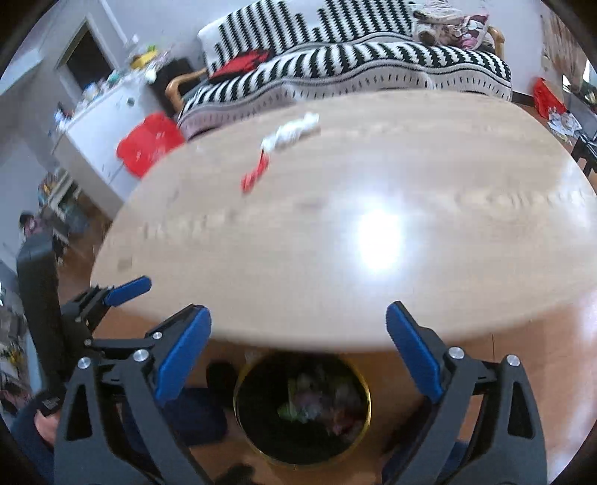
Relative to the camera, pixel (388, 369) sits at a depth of 50 centimeters.
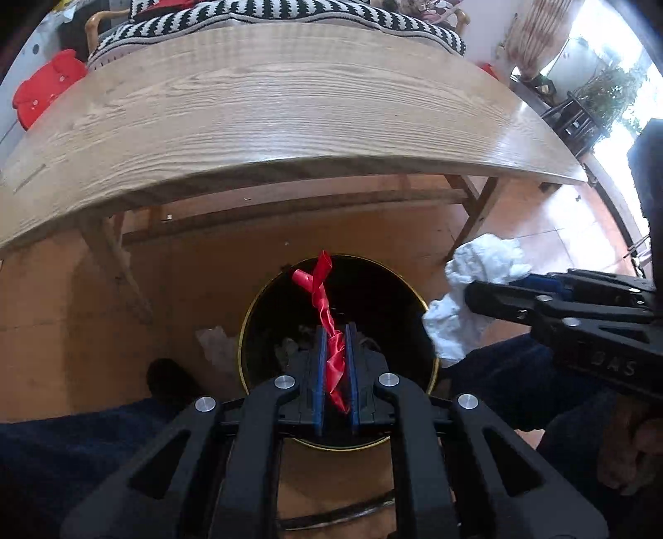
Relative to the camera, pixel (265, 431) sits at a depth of 6 centimeters.
